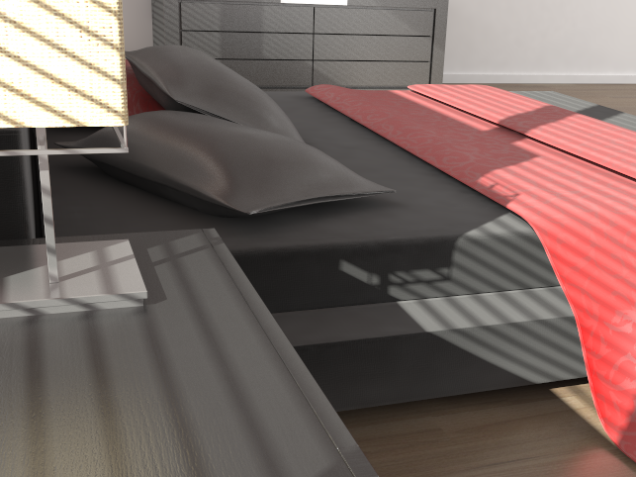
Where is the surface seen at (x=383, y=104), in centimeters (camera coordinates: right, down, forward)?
(22, -46, 301)

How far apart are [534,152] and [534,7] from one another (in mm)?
4144

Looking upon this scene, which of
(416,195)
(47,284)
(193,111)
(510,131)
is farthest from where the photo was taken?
(510,131)

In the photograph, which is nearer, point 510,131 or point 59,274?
point 59,274

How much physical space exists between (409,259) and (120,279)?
76 cm

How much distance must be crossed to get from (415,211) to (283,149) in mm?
313

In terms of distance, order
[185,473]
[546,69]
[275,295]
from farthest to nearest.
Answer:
1. [546,69]
2. [275,295]
3. [185,473]

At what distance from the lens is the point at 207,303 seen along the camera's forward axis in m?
1.06

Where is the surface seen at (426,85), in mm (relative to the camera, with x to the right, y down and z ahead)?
(418, -584, 3374)

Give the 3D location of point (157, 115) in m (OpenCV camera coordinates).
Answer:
(-0.35, -0.27, 2.01)

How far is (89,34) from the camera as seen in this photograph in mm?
946

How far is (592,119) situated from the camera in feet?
9.15

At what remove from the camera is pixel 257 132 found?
1.89 m

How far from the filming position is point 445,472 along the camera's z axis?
1.47 meters

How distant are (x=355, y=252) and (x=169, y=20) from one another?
3.61m

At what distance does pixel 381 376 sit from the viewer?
61.4 inches

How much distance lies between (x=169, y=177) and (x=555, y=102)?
2102 millimetres

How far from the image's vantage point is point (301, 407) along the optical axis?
819mm

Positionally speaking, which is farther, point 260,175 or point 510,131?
point 510,131

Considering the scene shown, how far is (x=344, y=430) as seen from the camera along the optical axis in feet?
2.55

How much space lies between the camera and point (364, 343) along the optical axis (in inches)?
60.6

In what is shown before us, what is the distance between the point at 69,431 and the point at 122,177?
4.22 ft

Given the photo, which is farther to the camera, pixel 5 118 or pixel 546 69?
pixel 546 69
